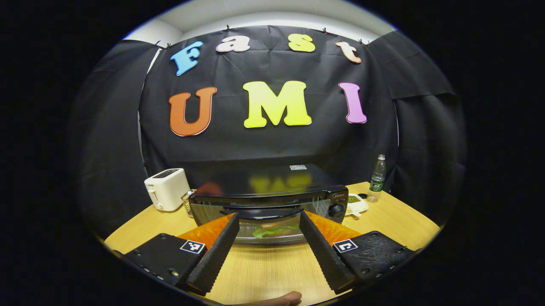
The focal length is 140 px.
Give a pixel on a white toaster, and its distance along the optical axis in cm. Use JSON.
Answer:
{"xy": [167, 189], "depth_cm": 38.2}

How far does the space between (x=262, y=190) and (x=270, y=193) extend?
25 millimetres

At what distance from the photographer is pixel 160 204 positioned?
0.361 metres

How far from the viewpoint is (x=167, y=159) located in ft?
2.002

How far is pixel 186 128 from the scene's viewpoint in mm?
600

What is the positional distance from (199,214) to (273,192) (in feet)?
0.520

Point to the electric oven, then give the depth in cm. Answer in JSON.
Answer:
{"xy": [268, 204], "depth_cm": 23.3}

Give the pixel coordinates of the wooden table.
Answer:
(264, 272)

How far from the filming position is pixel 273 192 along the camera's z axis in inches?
9.74

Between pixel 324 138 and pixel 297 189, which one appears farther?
pixel 324 138

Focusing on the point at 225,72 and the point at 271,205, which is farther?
the point at 225,72

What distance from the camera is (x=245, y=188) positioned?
27.5cm

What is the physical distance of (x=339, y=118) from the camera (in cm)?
63.6

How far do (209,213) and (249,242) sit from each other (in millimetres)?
133

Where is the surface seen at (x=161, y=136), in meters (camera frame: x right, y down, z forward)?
(-0.630, -0.122, 0.585)

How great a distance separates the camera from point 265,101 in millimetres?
629

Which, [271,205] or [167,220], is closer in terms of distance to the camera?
[271,205]

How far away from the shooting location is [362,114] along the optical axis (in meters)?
0.634

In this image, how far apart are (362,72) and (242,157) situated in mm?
984

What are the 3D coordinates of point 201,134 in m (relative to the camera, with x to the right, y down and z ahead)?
(-0.346, -0.117, 0.606)
